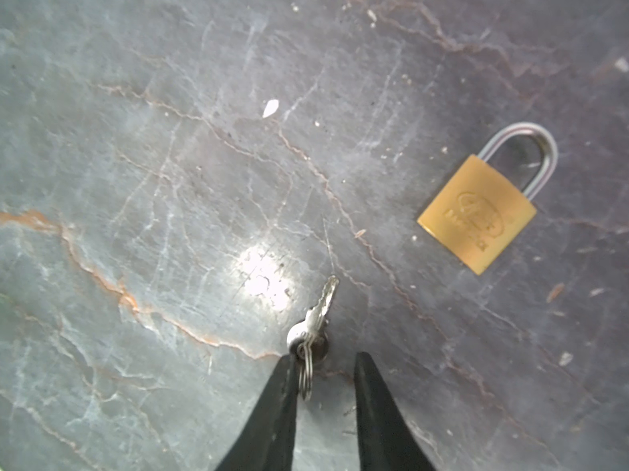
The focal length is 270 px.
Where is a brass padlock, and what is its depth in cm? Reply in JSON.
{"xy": [481, 211], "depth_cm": 7.8}
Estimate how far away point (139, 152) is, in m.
0.101
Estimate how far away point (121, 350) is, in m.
0.110
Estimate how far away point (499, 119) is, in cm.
8.4
